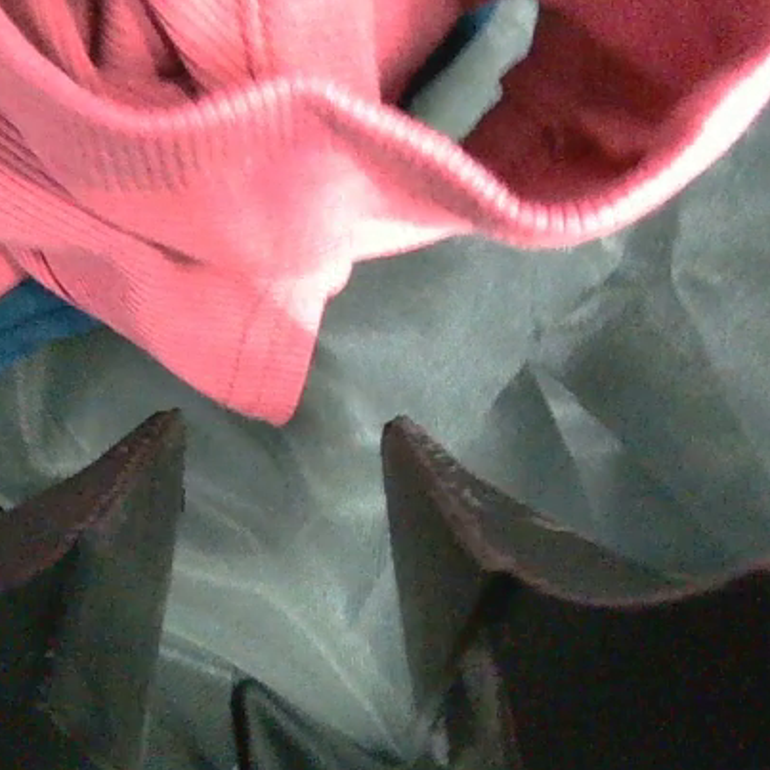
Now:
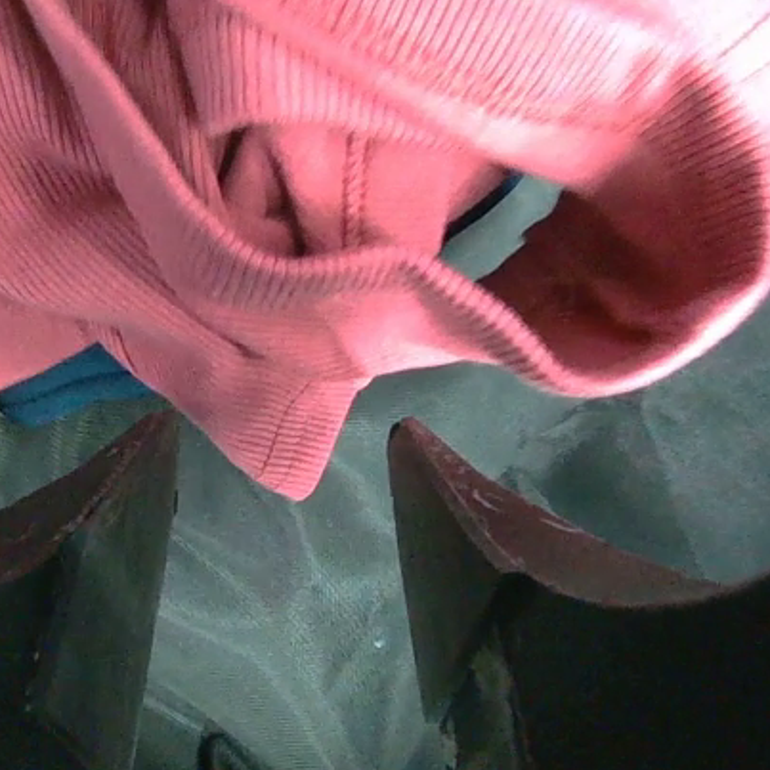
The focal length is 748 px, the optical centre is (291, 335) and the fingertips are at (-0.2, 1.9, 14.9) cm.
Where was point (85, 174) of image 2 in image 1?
out of view
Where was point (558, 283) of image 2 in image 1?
[542, 128]
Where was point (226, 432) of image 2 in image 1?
[179, 355]
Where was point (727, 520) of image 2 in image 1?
out of view
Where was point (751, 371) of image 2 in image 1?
out of view
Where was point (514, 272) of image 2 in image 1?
[493, 128]
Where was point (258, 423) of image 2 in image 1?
[213, 340]
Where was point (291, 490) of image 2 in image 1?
[269, 413]
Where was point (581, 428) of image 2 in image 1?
[604, 309]
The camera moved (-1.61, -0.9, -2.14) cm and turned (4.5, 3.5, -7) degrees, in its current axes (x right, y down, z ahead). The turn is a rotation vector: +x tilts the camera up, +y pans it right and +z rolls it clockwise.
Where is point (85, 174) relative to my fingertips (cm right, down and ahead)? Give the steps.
Same point in image 1: out of view, so can't triangulate
Depth by eye ≈ 12.9 cm
Right of the camera = (x - centre x) × depth / focal length = (85 - 291) × 12.9 / 748 = -3.6 cm
Down from the camera = (y - centre y) × depth / focal length = (174 - 335) × 12.9 / 748 = -2.8 cm
Offset = (right, down, depth) - fingertips = (-3.6, -2.8, 12.9) - (-0.2, 1.9, 14.9) = (-3.4, -4.7, -2.0) cm
Between the fingers? no
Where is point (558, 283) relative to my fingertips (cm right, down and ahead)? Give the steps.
Same point in image 1: (542, 128)
Lens distortion: small
With the camera's turn undone = (542, 128) rotated by (-4.5, -3.5, 7) degrees = (507, 221)
Parallax in y = 221 - 283 = -62 px
Pixels from centre = 221 - 335 = -114 px
Depth = (focal length × move down - pixels from centre × move ahead) / parallax = (748 × (-0.9) - (-114) × (-2.14)) / (-62) = (-673.2 - 243.96) / (-62) = -917.16 / (-62) = 14.8 cm
Right of the camera = (x - centre x) × depth / focal length = (558 - 291) × 14.8 / 748 = 5.3 cm
Down from the camera = (y - centre y) × depth / focal length = (283 - 335) × 14.8 / 748 = -1.0 cm
Offset = (right, down, depth) - fingertips = (5.3, -1.0, 14.8) - (-0.2, 1.9, 14.9) = (5.5, -2.9, -0.1) cm
Between the fingers? no
